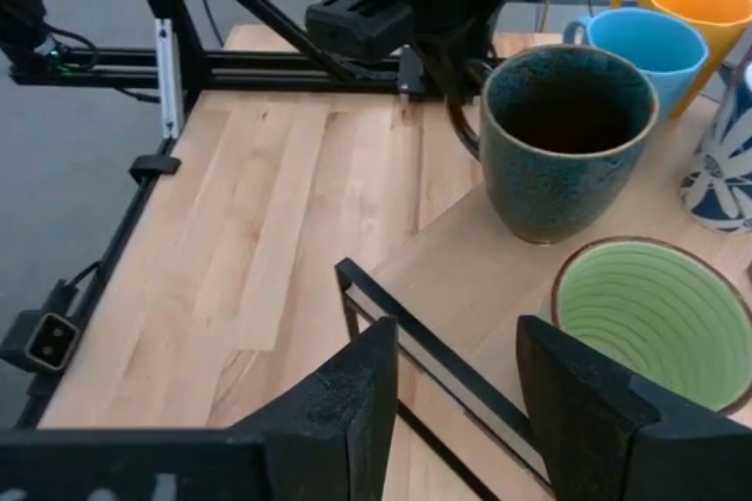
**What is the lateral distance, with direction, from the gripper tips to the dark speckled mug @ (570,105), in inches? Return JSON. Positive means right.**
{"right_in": 3.7}

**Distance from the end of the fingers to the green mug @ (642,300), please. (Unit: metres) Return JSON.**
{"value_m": 0.158}

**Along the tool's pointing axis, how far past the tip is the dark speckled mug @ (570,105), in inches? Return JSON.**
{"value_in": 9.1}

